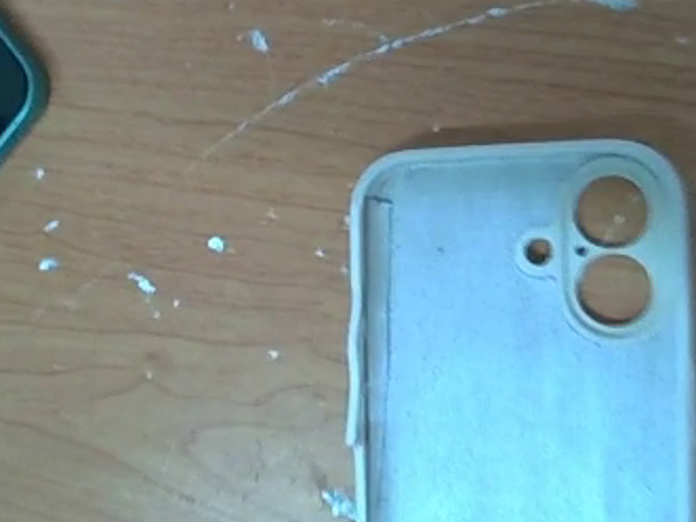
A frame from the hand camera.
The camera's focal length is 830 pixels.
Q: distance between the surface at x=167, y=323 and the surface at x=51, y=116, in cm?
7.1
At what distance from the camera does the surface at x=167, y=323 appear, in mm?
230
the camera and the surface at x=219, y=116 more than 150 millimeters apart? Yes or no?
yes
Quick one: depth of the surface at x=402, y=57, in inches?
8.0
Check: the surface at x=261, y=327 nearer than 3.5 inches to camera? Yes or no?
no
